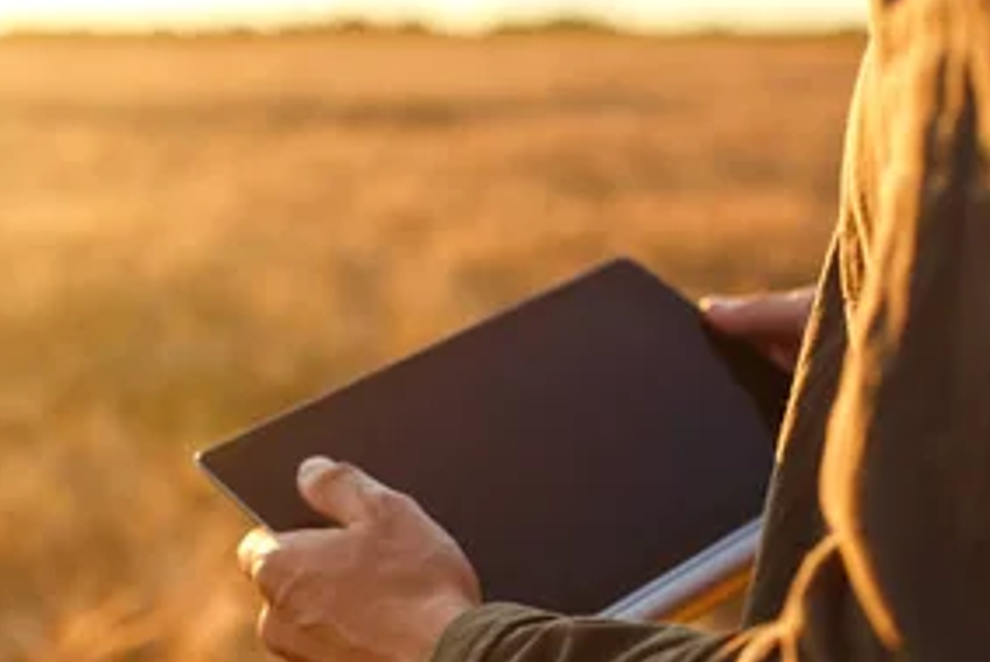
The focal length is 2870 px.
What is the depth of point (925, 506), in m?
0.71
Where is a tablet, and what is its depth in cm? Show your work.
Location: (554, 450)
Edges: (197, 457), (771, 450)
Span in the image = sqrt((771 - 197)**2 + (457 - 450)**2) = 574 px
Actual span ~ 21.5 cm
Distance = focal length * actual span / span in the image = 2870 * 21.5 / 574 = 107.5 cm
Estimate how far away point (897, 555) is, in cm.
71.3
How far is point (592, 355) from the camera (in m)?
1.12
